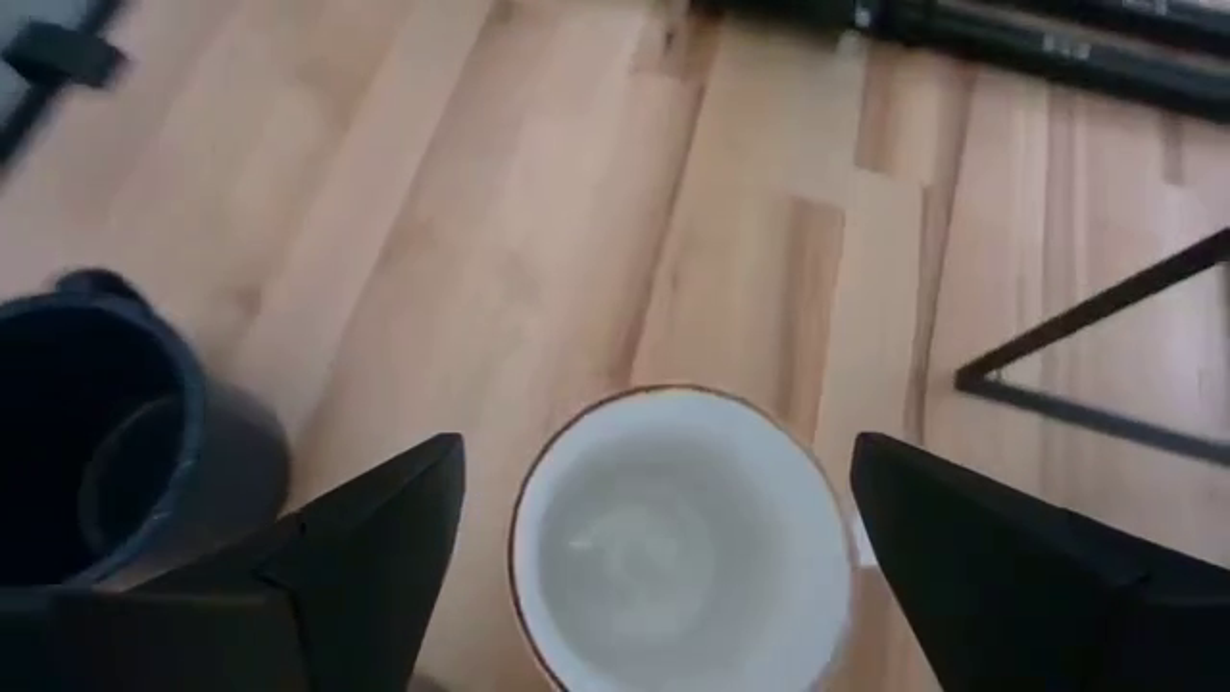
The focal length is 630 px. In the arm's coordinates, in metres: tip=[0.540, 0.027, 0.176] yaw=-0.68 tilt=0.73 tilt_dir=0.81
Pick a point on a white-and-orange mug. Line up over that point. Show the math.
White-and-orange mug: pixel (671, 548)
Spot straight below the gripper: (632, 505)
Offset right in the image ≈ 0.011 m
Offset up in the image ≈ -0.010 m
Image right, in the arm's axes = (cos(yaw), sin(yaw)) = (cos(-0.68), sin(-0.68)) = (0.778, -0.629)
Image up, in the arm's axes = (-sin(yaw), cos(yaw)) = (0.629, 0.778)
Move = offset right × image right + offset up × image up = 0.011 × (0.778, -0.629) + (-0.010) × (0.629, 0.778) = (0.002, -0.015) m
New position = tip + move = (0.540, 0.027) + (0.002, -0.015) = (0.542, 0.012) m
Length of the move = √(0.002² + (-0.015)²) = 0.015 m
Lined up to begin with (within 0.02 m)? 0.015 < 0.02, so yes
